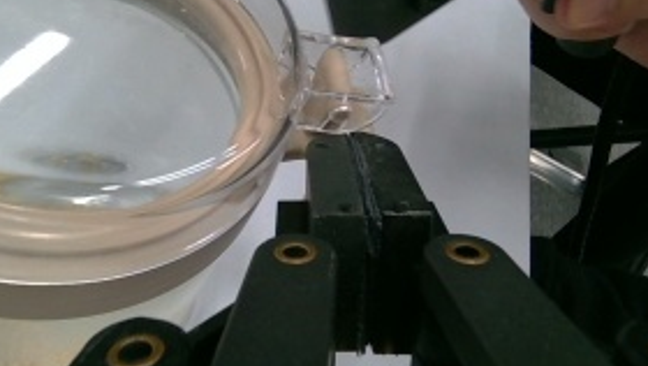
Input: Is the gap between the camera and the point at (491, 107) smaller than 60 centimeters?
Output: Yep.
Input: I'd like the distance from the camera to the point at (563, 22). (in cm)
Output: 15.8 centimeters.
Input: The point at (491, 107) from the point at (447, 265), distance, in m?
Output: 0.233 meters.
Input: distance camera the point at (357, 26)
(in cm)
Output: 11.4 centimeters.
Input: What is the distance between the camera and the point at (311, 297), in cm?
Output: 6.3 centimeters.
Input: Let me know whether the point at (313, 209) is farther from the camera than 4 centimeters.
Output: Yep.
